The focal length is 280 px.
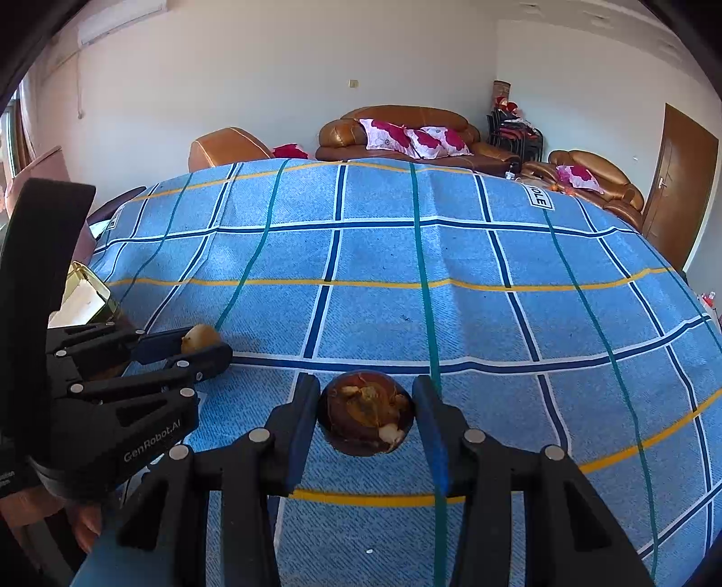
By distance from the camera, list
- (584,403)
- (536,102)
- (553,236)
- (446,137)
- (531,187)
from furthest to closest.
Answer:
(536,102), (446,137), (531,187), (553,236), (584,403)

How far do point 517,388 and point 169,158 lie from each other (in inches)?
102.24

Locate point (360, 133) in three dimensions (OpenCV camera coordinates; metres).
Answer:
(-0.035, -1.517, 2.022)

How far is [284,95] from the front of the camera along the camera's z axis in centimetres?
181.4

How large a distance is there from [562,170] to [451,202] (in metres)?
3.179

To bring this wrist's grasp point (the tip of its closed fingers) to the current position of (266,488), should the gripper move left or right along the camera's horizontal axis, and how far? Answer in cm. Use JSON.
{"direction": "left", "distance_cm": 2.7}

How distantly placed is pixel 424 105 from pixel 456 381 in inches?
136.13

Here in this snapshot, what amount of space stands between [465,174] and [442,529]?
323 mm

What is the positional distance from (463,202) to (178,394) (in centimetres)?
28.9

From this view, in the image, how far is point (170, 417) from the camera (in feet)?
0.273

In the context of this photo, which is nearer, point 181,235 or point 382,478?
point 382,478

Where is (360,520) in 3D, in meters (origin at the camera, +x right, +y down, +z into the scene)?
(-0.002, 0.095, 0.099)

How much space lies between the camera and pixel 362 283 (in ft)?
0.724

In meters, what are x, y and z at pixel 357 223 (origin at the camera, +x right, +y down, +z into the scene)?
(-0.007, -0.086, 0.264)

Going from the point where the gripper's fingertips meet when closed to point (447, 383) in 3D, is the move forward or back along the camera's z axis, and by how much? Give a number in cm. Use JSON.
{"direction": "forward", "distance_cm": 2.3}

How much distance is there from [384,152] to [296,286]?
209.5 cm

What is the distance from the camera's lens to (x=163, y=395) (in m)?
0.091

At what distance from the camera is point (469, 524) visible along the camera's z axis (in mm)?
41

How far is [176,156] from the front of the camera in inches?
64.19

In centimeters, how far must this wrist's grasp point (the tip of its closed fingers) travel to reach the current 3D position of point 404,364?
4.3

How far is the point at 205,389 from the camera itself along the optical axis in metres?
0.149

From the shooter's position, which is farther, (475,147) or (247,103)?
(475,147)

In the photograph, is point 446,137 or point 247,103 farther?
point 446,137

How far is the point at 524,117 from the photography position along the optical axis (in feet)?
9.044

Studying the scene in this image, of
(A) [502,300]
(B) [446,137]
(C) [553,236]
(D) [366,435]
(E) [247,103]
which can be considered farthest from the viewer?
(B) [446,137]

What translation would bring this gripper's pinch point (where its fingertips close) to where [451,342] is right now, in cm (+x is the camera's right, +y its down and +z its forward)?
(5.5, -1.6, 4.4)

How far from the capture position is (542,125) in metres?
2.589
